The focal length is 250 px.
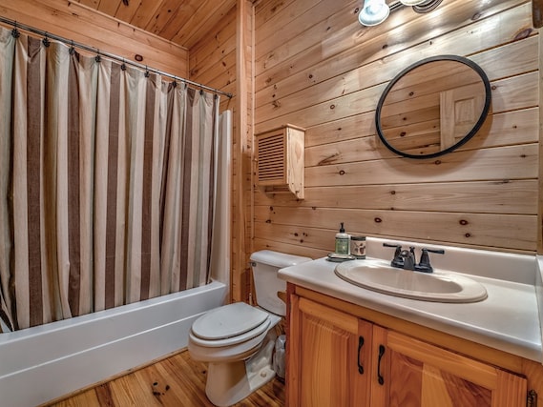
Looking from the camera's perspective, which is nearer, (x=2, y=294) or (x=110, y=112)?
(x=2, y=294)

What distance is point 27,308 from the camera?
4.32 feet

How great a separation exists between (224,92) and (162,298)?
5.66 ft

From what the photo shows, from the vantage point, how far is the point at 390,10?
1249 mm

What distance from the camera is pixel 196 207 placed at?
198 cm

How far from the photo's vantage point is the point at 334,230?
148 centimetres

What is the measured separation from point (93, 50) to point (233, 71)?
997 mm

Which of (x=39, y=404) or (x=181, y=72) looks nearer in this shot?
(x=39, y=404)

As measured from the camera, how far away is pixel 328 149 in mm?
1502

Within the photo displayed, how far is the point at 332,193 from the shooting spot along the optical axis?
1.49 meters

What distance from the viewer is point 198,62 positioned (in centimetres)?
248

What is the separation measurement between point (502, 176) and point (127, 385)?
212 centimetres

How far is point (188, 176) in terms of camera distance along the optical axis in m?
1.95

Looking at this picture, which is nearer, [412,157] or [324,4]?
[412,157]

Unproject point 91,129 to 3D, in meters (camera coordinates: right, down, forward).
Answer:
(-1.13, -0.47, 1.52)

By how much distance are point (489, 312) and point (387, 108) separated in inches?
36.6

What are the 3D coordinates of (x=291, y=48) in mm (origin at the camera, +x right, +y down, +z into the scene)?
(131, -1052, 1709)

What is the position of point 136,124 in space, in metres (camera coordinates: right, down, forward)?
(-0.93, -0.54, 1.68)

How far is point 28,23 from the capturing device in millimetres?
1749

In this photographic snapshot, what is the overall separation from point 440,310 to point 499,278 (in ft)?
1.44

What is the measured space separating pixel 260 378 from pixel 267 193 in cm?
119

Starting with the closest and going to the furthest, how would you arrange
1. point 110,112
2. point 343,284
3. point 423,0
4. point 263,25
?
point 343,284 < point 423,0 < point 110,112 < point 263,25

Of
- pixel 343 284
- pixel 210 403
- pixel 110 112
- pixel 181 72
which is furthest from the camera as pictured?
pixel 181 72
